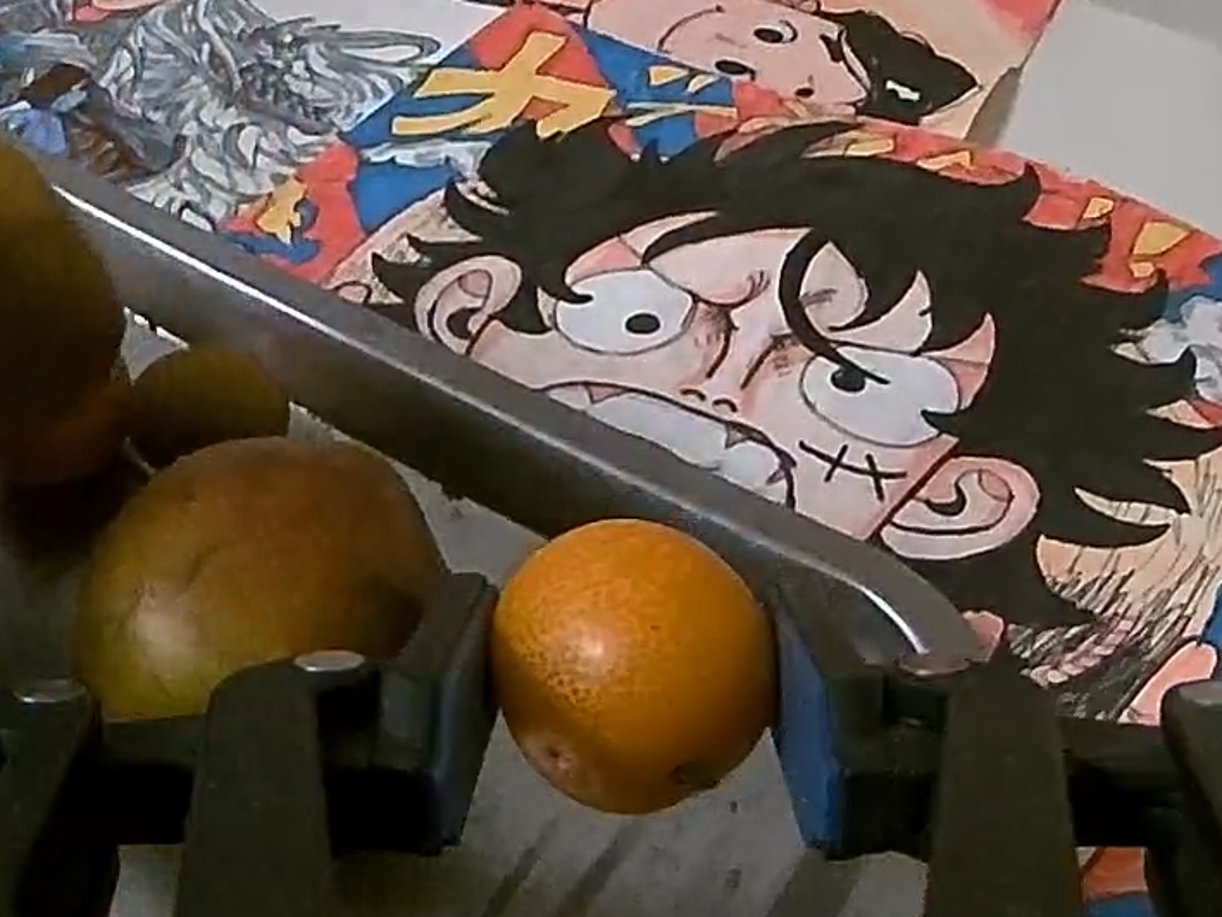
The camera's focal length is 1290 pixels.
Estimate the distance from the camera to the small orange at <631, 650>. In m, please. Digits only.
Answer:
0.126
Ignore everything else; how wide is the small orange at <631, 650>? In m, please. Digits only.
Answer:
0.031
